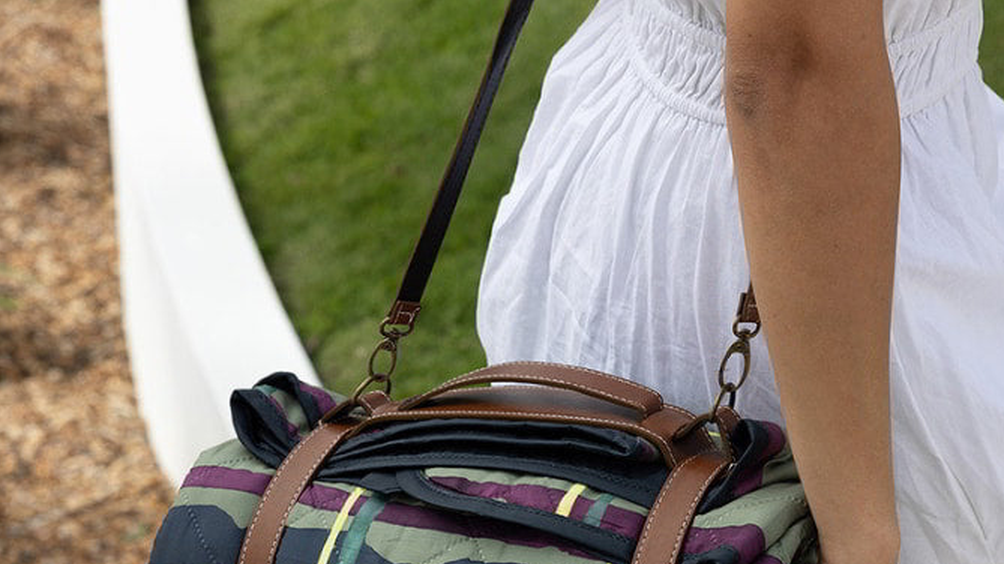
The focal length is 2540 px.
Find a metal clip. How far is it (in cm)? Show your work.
Location: (387, 347)
Opposite edges: (354, 402), (408, 303)
Size in pixels = √((408 - 354)² + (402 - 303)²) = 113 px
Physical size ≈ 5.8 cm
Depth = focal length × physical size / size in pixels = 2540 × 5.8 / 113 = 130.4 cm
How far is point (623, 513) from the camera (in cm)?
119.1
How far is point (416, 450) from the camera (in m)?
1.263
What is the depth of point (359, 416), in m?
1.305
